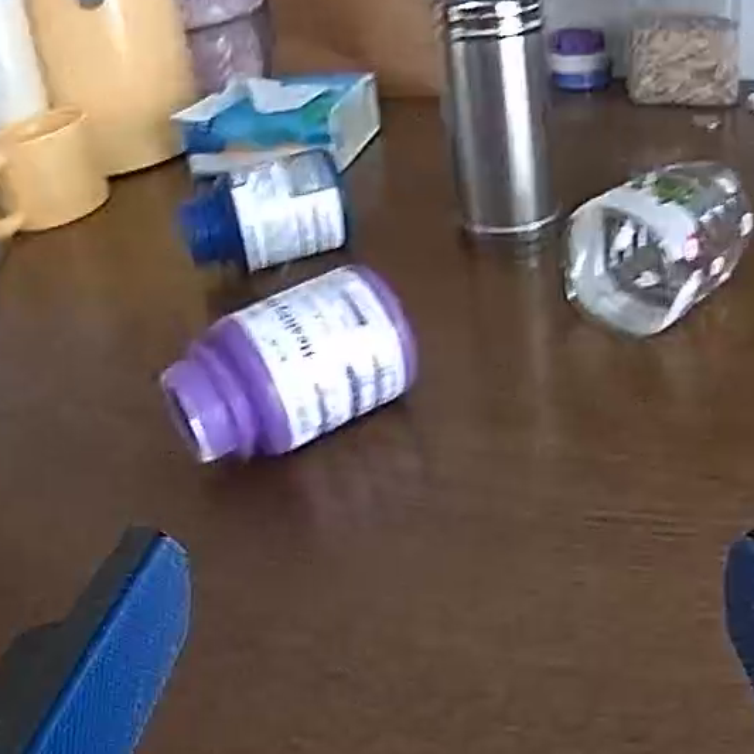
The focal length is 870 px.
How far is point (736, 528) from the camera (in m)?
0.303
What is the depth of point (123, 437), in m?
0.392
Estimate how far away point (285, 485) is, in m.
0.353
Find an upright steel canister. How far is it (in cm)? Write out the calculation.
Location: (501, 115)
Opposite edges: (448, 117), (545, 111)
Size in pixels = √((545 - 448)² + (117 - 111)²) = 97 px
Actual size ≈ 5.5 cm
Distance from the camera = focal length · actual size / size in pixels = 870 · 5.5 / 97 = 49.3 cm
